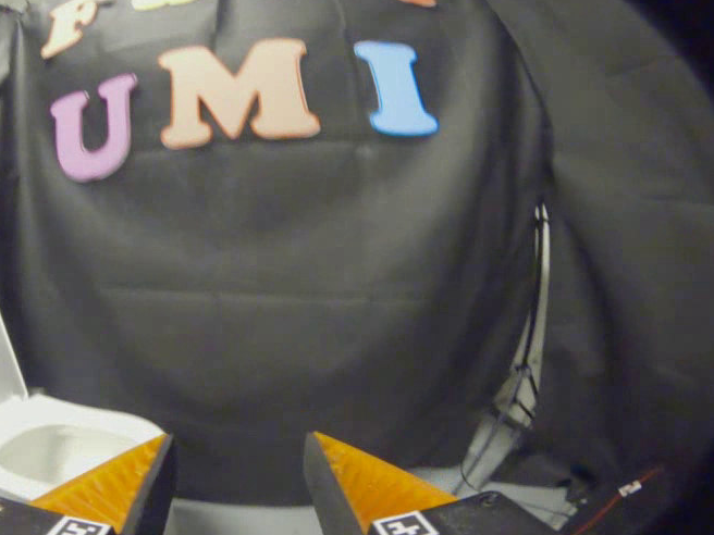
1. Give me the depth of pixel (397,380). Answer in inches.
32.0 inches
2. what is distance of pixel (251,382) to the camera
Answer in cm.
73.1 centimeters
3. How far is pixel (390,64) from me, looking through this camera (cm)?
77.8 centimeters
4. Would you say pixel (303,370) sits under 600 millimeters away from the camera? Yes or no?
no
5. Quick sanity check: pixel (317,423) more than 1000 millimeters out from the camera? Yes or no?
no
